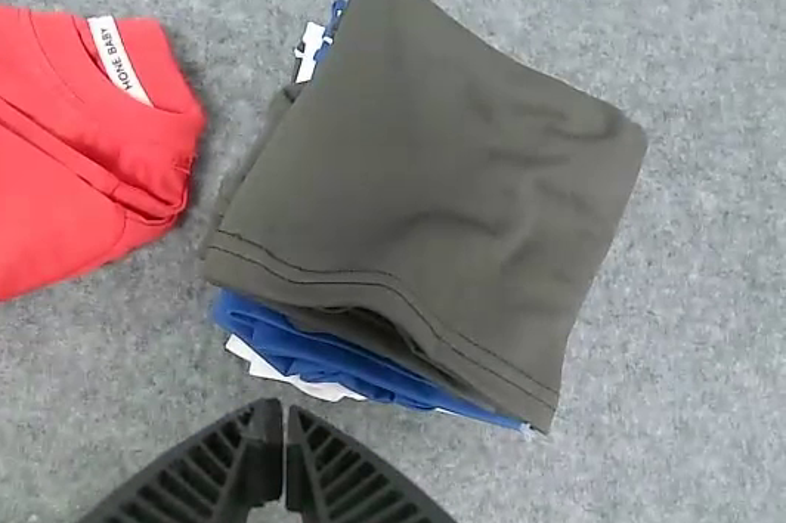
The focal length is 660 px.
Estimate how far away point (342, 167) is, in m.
0.270
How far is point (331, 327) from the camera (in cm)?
25.2
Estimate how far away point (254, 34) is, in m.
0.319
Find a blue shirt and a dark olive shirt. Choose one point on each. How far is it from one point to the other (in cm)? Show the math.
Blue shirt: at (327, 352), depth ≈ 26.9 cm
Dark olive shirt: at (433, 206), depth ≈ 28.6 cm
Gap across the image ≈ 7.7 cm
Depth gap = 28.6 - 26.9 = 1.7 cm
Straight-line distance = sqrt(gap across the image^2 + depth gap^2) = sqrt(7.7^2 + 1.7^2) = 7.9 cm
